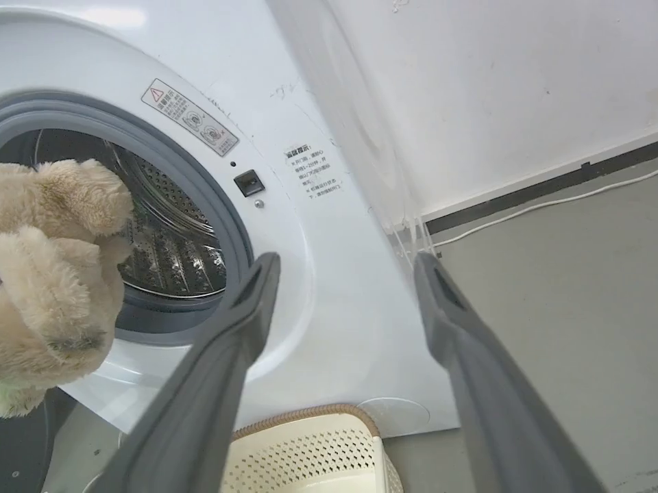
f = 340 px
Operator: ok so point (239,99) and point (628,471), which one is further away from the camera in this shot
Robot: Point (628,471).
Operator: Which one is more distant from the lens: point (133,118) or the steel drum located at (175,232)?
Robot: The steel drum located at (175,232).
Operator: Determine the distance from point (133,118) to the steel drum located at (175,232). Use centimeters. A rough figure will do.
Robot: 20cm.
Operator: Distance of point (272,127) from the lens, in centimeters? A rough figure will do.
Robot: 26cm.
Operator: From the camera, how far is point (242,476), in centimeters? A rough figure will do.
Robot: 54cm.
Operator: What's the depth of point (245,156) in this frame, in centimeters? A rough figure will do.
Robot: 30cm.
